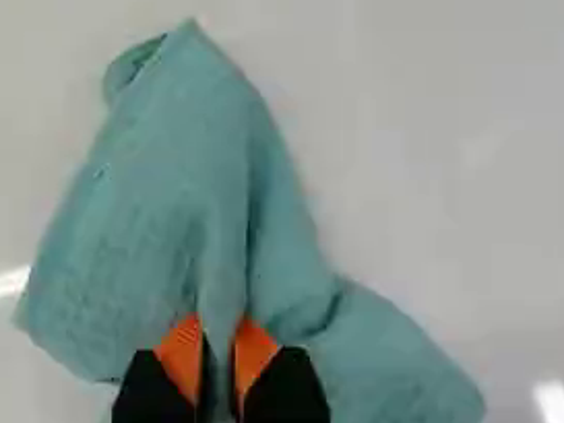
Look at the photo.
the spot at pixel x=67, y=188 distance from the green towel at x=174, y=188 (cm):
6.4
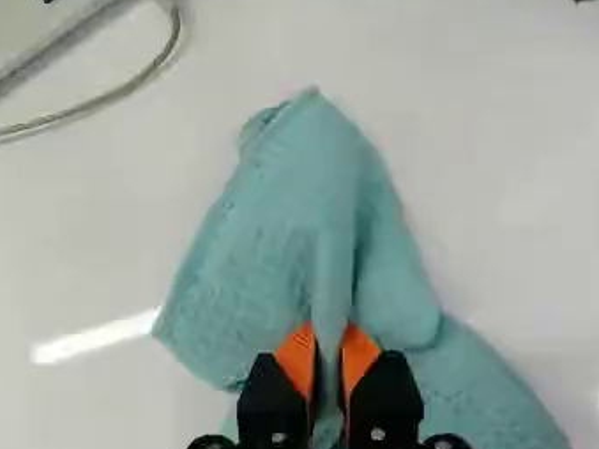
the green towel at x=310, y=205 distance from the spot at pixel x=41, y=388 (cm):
17.9
